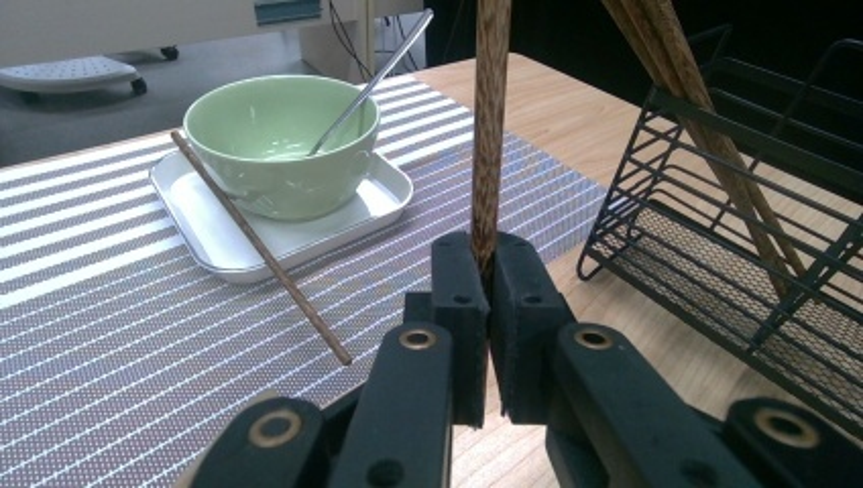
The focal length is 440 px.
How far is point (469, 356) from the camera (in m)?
0.080
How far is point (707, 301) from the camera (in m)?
0.270
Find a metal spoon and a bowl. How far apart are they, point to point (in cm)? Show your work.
Metal spoon: pixel (424, 21), depth ~ 30.7 cm
Bowl: pixel (255, 125), depth ~ 32.2 cm
Gap across the image ~ 14.2 cm
Depth gap = 32.2 - 30.7 = 1.5 cm
Distance = sqrt(gap across the image**2 + depth gap**2) = sqrt(14.2**2 + 1.5**2) = 14.3 cm
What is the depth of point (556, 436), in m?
0.076
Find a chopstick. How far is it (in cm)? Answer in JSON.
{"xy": [296, 291], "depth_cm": 23.3}
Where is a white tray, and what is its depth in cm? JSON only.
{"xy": [298, 240], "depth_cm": 29.1}
